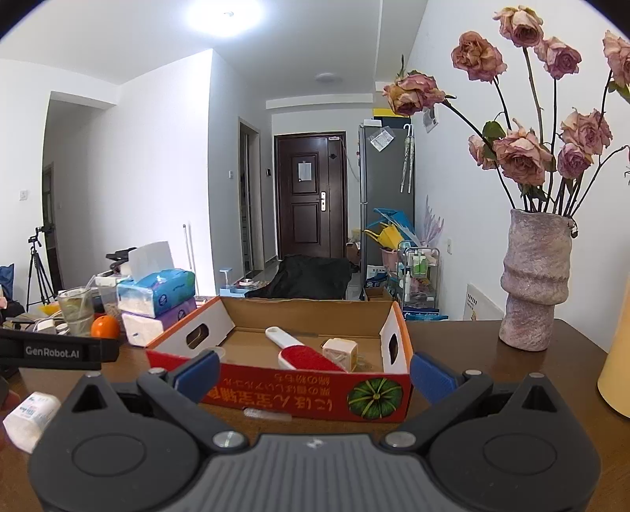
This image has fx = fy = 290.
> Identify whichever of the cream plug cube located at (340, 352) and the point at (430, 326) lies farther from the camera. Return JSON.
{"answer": "point at (430, 326)"}
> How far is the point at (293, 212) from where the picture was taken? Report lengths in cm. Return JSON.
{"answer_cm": 458.0}
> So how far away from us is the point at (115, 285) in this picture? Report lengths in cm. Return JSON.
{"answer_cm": 47.1}
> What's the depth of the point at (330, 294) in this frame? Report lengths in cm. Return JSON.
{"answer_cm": 164.1}
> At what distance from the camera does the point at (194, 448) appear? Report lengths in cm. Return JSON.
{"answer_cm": 5.0}
